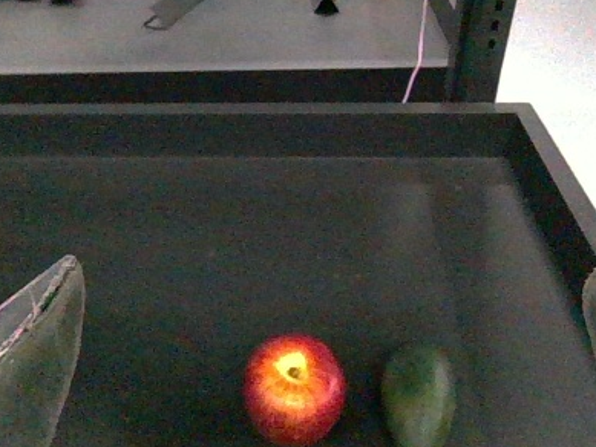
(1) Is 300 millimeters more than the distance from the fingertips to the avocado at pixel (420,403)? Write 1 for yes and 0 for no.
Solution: 0
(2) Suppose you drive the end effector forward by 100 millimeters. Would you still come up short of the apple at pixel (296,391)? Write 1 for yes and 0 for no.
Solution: 1
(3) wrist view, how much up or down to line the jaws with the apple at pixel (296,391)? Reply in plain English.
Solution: In the wrist view, the vertical jog that puts the tool tip in line with the apple at pixel (296,391) is 317 millimeters down.
